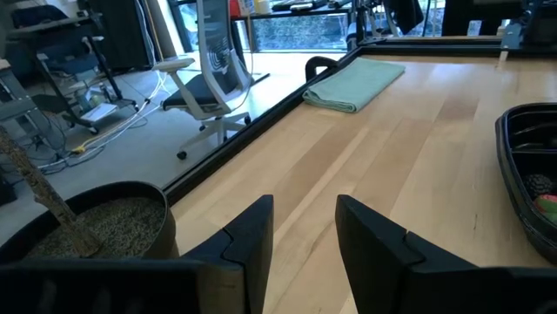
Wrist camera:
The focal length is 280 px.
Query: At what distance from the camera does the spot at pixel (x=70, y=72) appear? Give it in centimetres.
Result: 275.5 cm
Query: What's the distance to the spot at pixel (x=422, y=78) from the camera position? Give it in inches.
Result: 21.7 in
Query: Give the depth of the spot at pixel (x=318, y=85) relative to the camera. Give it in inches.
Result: 21.7 in
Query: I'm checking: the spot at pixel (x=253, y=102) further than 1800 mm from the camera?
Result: Yep
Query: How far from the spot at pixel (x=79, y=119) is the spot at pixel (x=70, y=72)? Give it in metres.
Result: 0.548 m
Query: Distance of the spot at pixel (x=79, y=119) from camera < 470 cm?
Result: Yep
